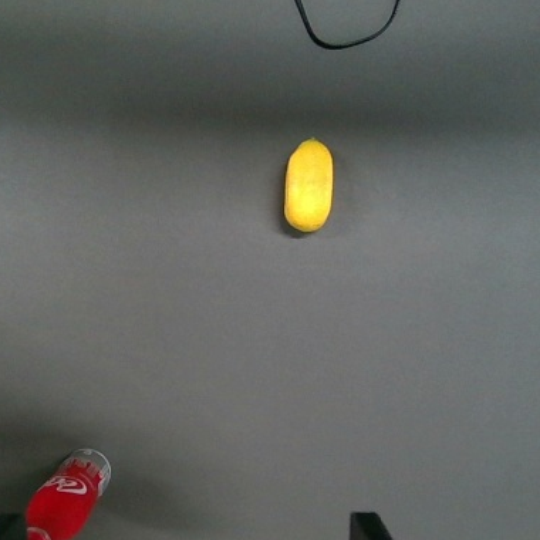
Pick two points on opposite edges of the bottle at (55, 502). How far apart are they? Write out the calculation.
Physical size ~ 5.2 cm
Edges: (39, 488), (82, 526)
Size in pixels = sqrt((82 - 39)**2 + (526 - 488)**2) = 57 px
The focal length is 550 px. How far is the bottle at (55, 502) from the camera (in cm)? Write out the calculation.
Depth = focal length * physical size / size in pixels = 550 * 5.2 / 57 = 50.2 cm
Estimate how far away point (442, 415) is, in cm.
59.6
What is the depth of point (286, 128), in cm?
56.2
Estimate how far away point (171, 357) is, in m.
0.59
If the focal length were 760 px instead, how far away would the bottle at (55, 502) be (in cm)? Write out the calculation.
Depth = focal length * physical size / size in pixels = 760 * 5.2 / 57 = 69.3 cm
